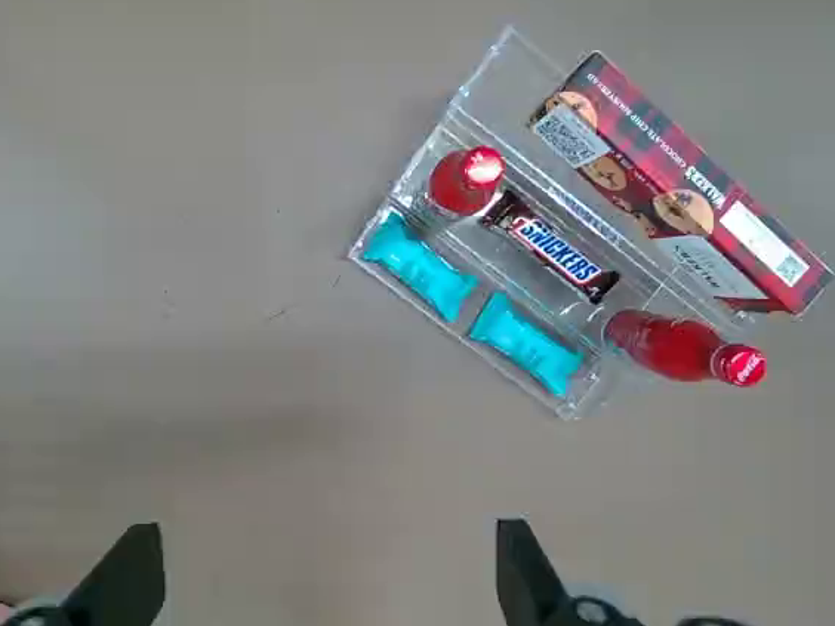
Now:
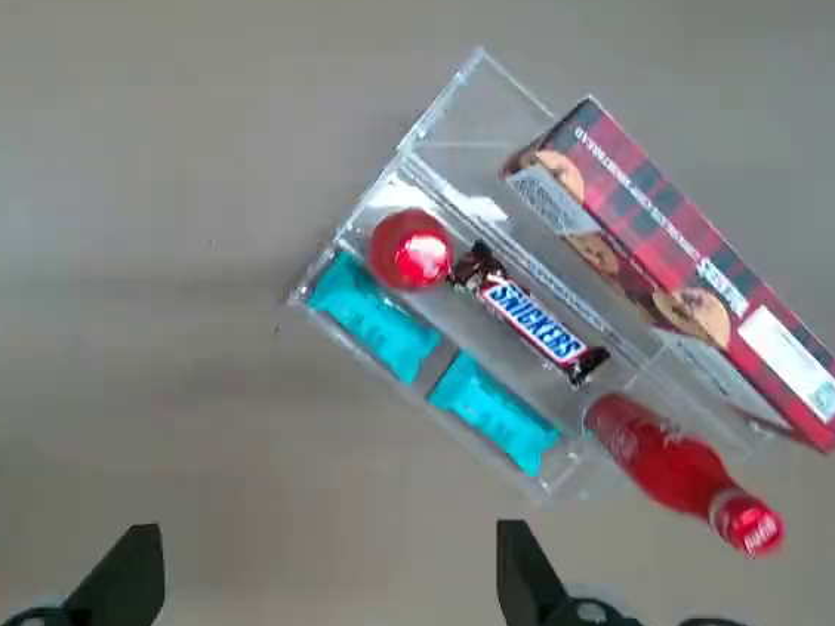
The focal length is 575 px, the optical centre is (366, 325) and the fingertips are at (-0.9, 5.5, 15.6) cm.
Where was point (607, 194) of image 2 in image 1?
[614, 121]
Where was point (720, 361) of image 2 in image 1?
[707, 249]
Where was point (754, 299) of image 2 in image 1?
[730, 196]
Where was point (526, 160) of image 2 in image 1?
[550, 103]
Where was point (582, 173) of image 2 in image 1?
[595, 106]
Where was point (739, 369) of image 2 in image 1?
[722, 251]
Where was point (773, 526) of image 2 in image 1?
[758, 361]
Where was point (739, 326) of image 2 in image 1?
[720, 217]
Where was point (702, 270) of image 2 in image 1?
[689, 175]
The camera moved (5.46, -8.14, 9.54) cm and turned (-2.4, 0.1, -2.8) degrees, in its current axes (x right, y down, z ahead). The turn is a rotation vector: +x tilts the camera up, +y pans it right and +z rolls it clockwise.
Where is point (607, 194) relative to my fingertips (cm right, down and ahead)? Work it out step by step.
In image 1: (614, 121)
Lens distortion: small
Without the rotation = (614, 121) rotated by (2.4, -0.1, 2.8) degrees = (627, 106)
Shift in y = 106 − 194 = -88 px
Pixels from centre = 106 − 325 = -219 px
Depth = (focal length × move down − pixels from centre × move ahead) ÷ shift = (575 × (-8.14) − (-219) × 9.54) ÷ (-88) = (-4680.5 − (-2089.26)) ÷ (-88) = -2591.24 ÷ (-88) = 29.4 cm
Right of the camera = (x − centre x) × depth ÷ focal length = (607 − 366) × 29.4 ÷ 575 = 12.3 cm
Down from the camera = (y − centre y) × depth ÷ focal length = (194 − 325) × 29.4 ÷ 575 = -6.7 cm
From the fingertips = (right, down, depth) − fingertips = (12.3, -6.7, 29.4) − (-0.9, 5.5, 15.6) = (13.2, -12.2, 13.8) cm
Would the fingertips close on that exact spot? no
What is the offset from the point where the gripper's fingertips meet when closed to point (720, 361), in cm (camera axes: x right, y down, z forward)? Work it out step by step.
In image 1: (707, 249)
Lens distortion: small
Without the rotation = (707, 249) rotated by (2.4, -0.1, 2.8) degrees = (712, 241)
Shift in y = 241 − 361 = -120 px
Pixels from centre = 241 − 325 = -84 px
Depth = (focal length × move down − pixels from centre × move ahead) ÷ shift = (575 × (-8.14) − (-84) × 9.54) ÷ (-120) = (-4680.5 − (-801.36)) ÷ (-120) = -3879.14 ÷ (-120) = 32.3 cm
Right of the camera ≈ 20.1 cm
Down from the camera ≈ 2.1 cm
From the fingertips = (right, down, depth) − fingertips = (20.1, 2.1, 32.3) − (-0.9, 5.5, 15.6) = (21.0, -3.4, 16.7) cm
Would the fingertips close on that exact spot? no
